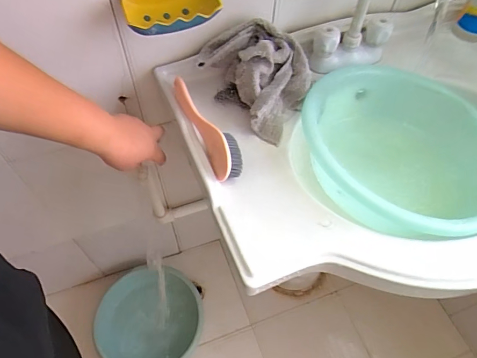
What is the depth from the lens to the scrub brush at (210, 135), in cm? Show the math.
Edges: (180, 77), (232, 178)
True span across the line of sight ≈ 16.3 cm
Apparent span = √((232 − 180)² + (178 − 77)²) = 114 px
Focal length ≈ 360 px
Depth = focal length × true span ÷ apparent span = 360 × 16.3 ÷ 114 = 51.5 cm
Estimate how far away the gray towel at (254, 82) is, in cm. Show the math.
Edges: (213, 37), (298, 110)
True span across the line of sight ≈ 17.3 cm
Apparent span = √((298 − 213)² + (110 − 37)²) = 112 px
Depth = focal length × true span ÷ apparent span = 360 × 17.3 ÷ 112 = 55.6 cm
